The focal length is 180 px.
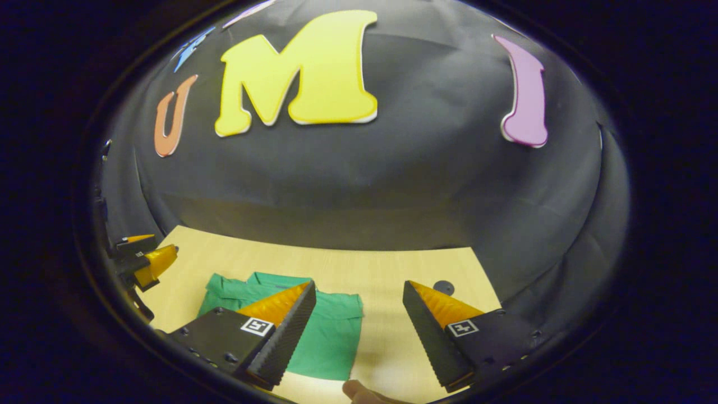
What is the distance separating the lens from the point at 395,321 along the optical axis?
28.4 cm

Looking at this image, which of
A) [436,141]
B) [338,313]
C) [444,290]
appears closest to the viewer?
[436,141]

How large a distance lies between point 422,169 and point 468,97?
177mm

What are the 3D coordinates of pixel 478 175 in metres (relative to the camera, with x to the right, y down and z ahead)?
(0.232, -0.069, 0.295)

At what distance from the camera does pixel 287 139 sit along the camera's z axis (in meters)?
0.289

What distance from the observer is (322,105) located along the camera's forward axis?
0.251 metres

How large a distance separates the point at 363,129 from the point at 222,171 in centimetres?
33.8

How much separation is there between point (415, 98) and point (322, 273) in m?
0.449

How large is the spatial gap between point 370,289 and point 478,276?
0.292 metres

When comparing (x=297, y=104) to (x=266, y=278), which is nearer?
(x=297, y=104)

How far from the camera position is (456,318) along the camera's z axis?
73 mm

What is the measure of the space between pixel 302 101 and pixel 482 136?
1.061ft

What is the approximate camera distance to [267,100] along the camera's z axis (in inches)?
9.64

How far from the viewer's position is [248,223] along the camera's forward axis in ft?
1.351

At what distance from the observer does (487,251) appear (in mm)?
431

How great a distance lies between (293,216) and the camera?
1.272ft

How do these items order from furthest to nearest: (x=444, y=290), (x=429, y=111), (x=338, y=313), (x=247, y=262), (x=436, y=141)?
(x=247, y=262), (x=444, y=290), (x=338, y=313), (x=436, y=141), (x=429, y=111)

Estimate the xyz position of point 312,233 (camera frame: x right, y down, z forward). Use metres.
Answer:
(-0.116, 0.073, 0.423)

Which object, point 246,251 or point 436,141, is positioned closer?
point 436,141

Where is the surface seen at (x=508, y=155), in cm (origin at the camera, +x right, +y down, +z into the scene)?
(29.4, -11.6, 25.2)

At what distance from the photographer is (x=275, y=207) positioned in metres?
0.372

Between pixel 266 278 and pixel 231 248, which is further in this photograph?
pixel 231 248

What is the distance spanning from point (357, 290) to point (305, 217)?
0.218m
